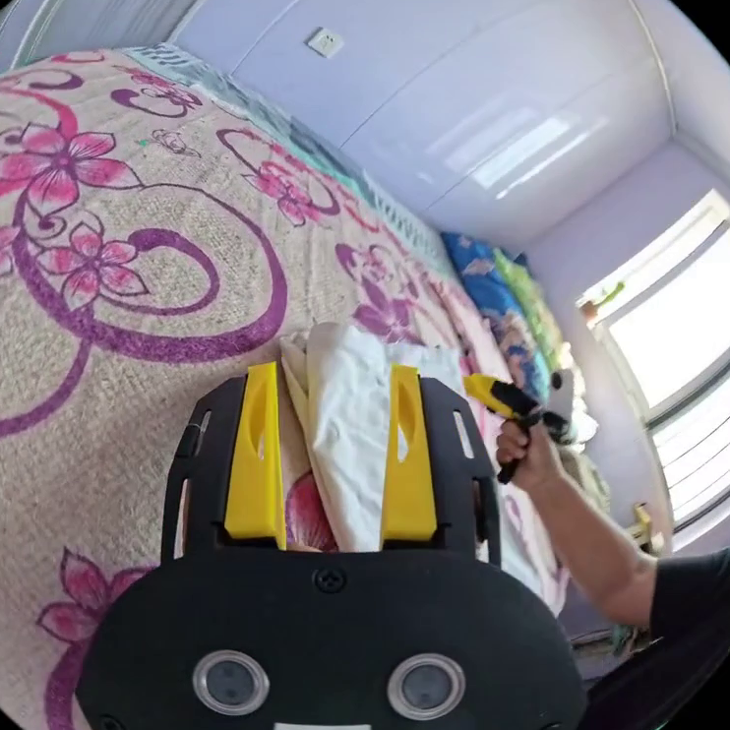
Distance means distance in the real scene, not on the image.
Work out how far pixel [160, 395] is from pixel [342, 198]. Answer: The actual distance between pixel [160, 395] and pixel [342, 198] is close to 78.5 centimeters.
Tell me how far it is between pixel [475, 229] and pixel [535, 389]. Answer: The estimated distance from pixel [535, 389] to pixel [475, 229] is 142.9 centimeters.
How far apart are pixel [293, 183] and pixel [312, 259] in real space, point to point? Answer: The actual distance between pixel [293, 183] and pixel [312, 259] is close to 28.2 centimeters.
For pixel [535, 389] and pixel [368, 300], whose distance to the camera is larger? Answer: As for pixel [535, 389] and pixel [368, 300], the farther away is pixel [535, 389].
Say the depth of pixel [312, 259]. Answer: In this image, the depth of pixel [312, 259] is roughly 44.4 centimeters.
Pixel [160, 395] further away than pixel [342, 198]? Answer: no
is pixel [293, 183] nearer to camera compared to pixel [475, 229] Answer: yes
